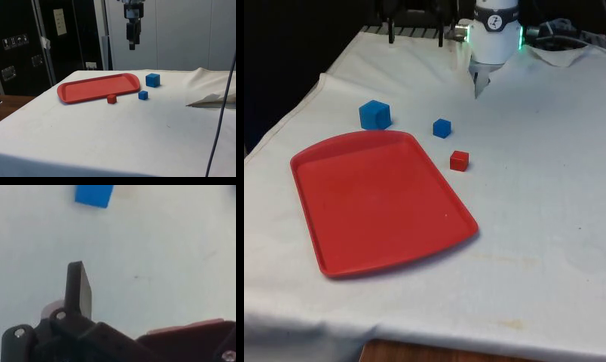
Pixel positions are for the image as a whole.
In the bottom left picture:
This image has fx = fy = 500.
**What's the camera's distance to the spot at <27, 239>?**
47.2 centimetres.

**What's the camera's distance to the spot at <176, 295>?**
51.6 centimetres.

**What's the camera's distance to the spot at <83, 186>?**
41.8 centimetres.

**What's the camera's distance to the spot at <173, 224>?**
47.3 centimetres.

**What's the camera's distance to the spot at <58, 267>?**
49.0 centimetres.

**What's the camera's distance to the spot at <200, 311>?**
52.9 centimetres.

